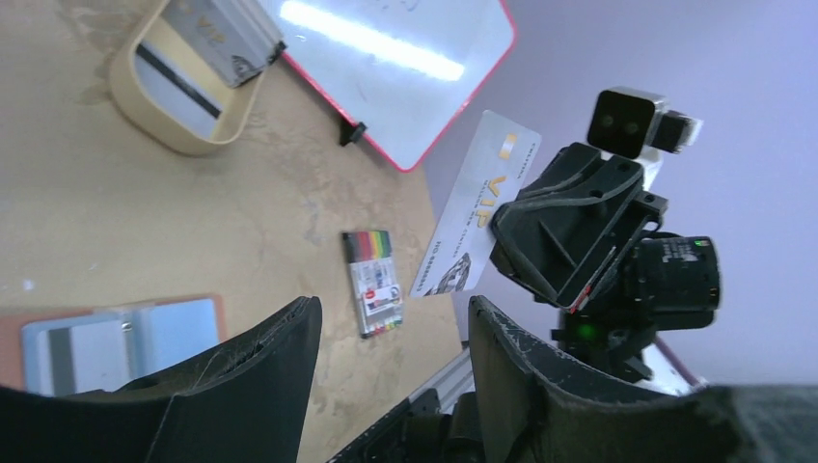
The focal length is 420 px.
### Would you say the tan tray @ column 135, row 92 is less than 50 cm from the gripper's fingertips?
Yep

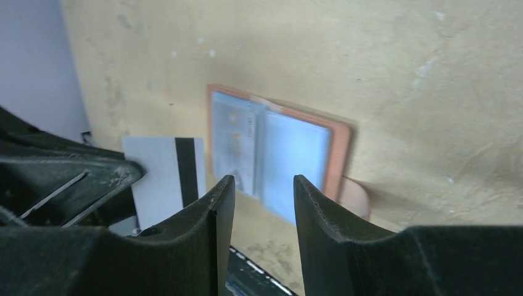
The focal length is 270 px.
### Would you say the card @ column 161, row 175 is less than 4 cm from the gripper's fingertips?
Nope

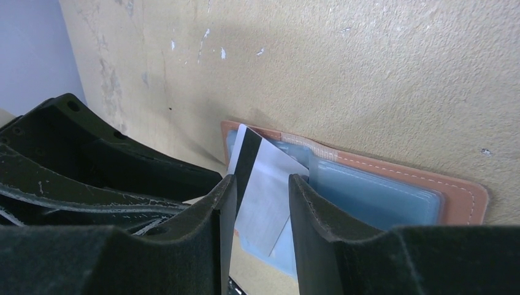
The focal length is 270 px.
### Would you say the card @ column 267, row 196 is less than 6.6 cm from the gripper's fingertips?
Yep

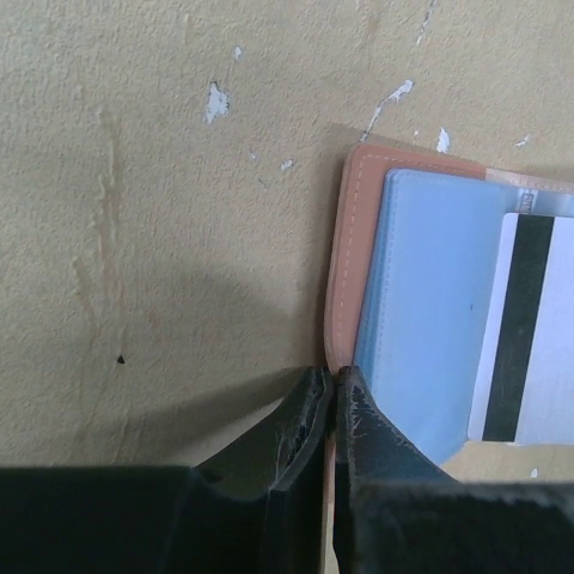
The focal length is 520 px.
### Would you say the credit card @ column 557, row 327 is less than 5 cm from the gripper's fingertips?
Nope

